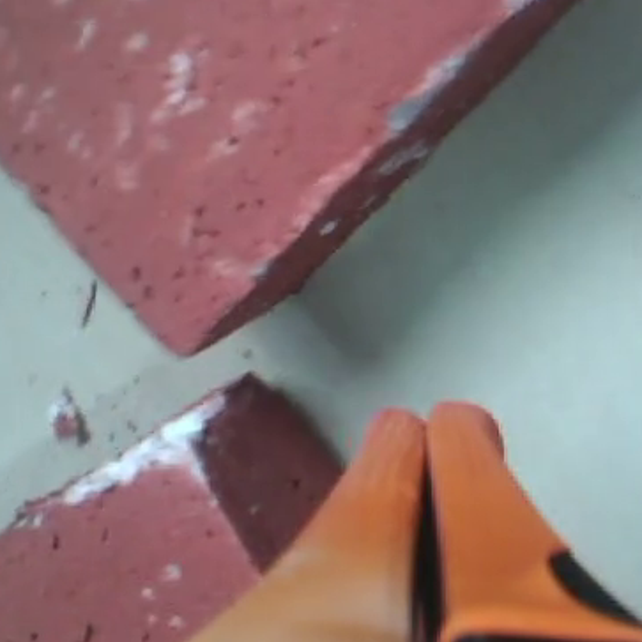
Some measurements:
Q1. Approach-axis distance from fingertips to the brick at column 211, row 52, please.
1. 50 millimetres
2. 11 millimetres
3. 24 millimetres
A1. 1

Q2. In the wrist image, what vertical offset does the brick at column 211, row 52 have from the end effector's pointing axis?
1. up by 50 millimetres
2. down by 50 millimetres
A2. 1

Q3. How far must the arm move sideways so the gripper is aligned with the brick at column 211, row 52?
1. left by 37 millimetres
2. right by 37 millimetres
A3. 1

